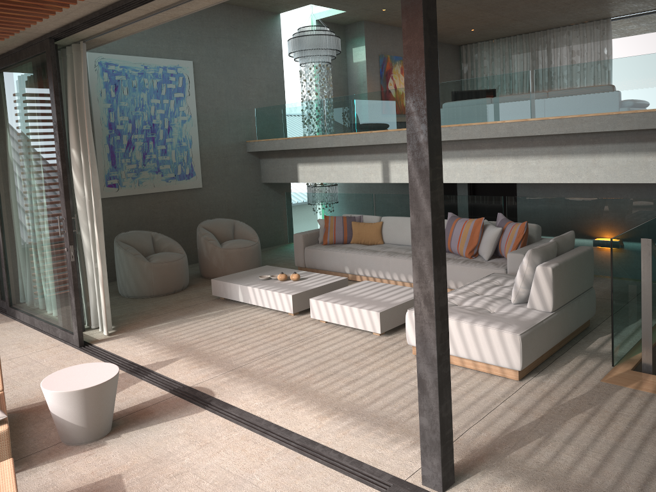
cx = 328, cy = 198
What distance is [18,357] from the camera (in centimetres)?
531

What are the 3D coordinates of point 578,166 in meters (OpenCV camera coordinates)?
(2.86, -0.37, 6.48)

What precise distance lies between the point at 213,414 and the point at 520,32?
12.7 m

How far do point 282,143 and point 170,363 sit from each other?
5.12 meters

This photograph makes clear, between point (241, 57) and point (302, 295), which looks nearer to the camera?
point (302, 295)

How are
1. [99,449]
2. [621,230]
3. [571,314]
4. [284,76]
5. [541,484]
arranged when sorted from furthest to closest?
[284,76] > [621,230] > [571,314] > [99,449] > [541,484]

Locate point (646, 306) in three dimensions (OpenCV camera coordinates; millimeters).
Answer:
(2349, 797, 4173)

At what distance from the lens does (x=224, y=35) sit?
9628 mm

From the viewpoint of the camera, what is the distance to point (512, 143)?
22.9ft

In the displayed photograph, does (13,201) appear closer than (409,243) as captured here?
Yes

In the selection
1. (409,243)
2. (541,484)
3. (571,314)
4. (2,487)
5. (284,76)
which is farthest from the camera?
(284,76)

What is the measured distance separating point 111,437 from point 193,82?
6.51 metres

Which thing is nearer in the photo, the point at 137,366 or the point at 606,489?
the point at 606,489

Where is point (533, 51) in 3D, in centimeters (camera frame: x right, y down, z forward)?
(506, -362, 1394)

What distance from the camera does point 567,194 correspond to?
324 inches

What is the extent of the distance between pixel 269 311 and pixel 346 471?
10.7 ft

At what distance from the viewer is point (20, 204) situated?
614 cm

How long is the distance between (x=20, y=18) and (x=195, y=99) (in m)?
5.36

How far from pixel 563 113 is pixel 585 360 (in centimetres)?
308

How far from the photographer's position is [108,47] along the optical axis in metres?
8.14

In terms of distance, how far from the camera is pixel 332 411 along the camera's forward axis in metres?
3.81

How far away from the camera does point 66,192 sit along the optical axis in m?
5.29

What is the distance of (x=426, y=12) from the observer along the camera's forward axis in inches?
105
